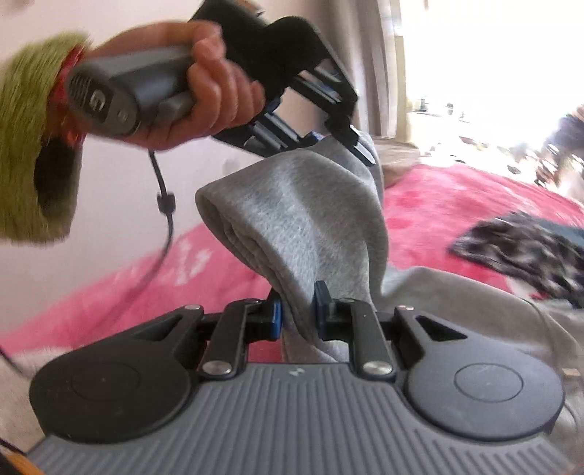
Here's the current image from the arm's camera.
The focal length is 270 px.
Depth to the point at 153,176, please. No need to be exact.
100 cm.
does the point at 430,295 exceed 56 cm in distance from the camera
Return a boolean.
False
For this image, determine the depth of the point at 394,400. No need to be exact.
5 cm.
What's the distance from my viewpoint to the point at 144,236? No need to be exact.
105 cm.
Work out how far the point at 412,216 is from the camera's viewpoint. No need to be exact.
54 cm.
